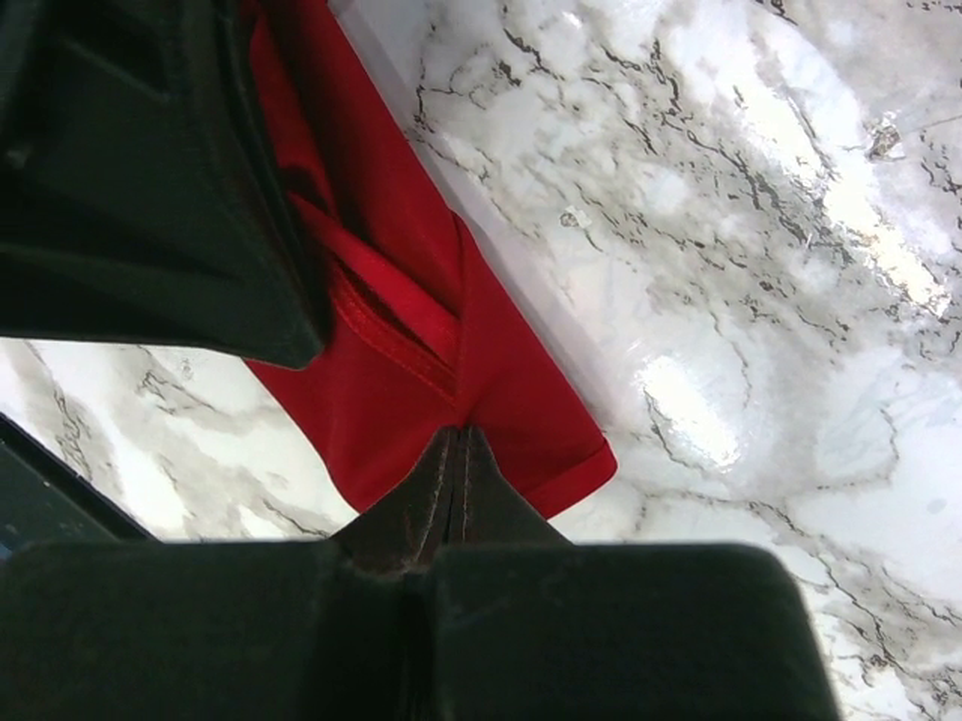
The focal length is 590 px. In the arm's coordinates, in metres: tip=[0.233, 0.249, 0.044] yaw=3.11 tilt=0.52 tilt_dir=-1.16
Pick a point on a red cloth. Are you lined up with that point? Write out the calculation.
Red cloth: pixel (432, 349)
Spot straight below the gripper: (488, 390)
Offset right in the image ≈ -0.011 m
Offset up in the image ≈ 0.020 m
Image right, in the arm's axes = (cos(yaw), sin(yaw)) = (cos(3.11), sin(3.11)) = (-1.000, 0.032)
Image up, in the arm's axes = (-sin(yaw), cos(yaw)) = (-0.032, -1.000)
Move = offset right * image right + offset up * image up = -0.011 * (-1.000, 0.032) + 0.020 * (-0.032, -1.000) = (0.010, -0.020) m
Goal = tip + move = (0.233, 0.249) + (0.010, -0.020) = (0.243, 0.229) m
Distance to move = sqrt(0.010^2 + (-0.020)^2) = 0.022 m
Lined up (within 0.02 m)? 0.022 >= 0.02, so no
